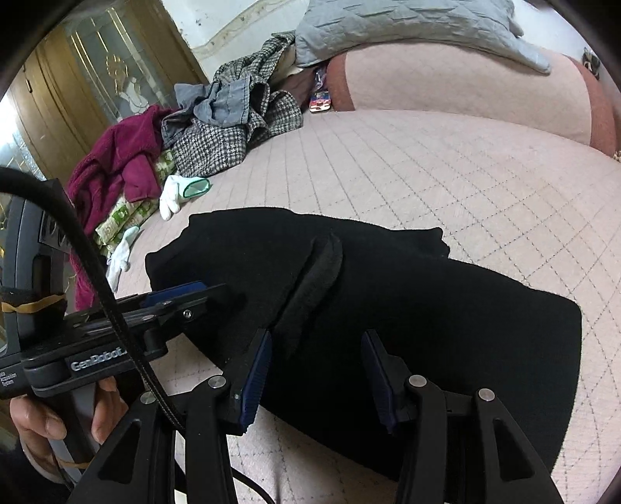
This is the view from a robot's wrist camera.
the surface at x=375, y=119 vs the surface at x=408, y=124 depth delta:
6 centimeters
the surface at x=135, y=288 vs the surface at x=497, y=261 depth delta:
15 centimeters
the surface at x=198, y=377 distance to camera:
17 centimeters
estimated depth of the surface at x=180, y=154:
49 centimeters
